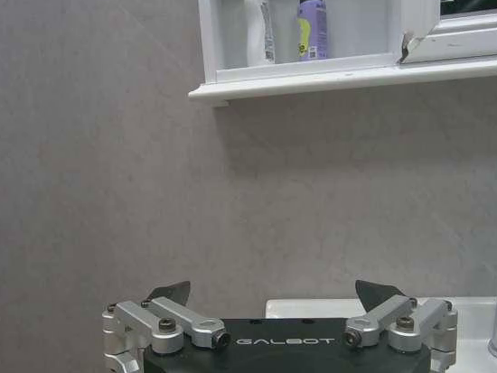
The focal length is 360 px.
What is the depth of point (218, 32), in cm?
52.9
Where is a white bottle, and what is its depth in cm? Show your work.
Position in the image: (258, 25)
Opposite edges: (247, 25), (271, 24)
Size in the image = sqrt((271 - 247)^2 + (25 - 24)^2) = 24 px
Physical size ≈ 3.6 cm
Distance = focal length * physical size / size in the image = 360 * 3.6 / 24 = 54.0 cm
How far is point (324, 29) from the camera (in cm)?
51.6
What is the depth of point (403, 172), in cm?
58.7
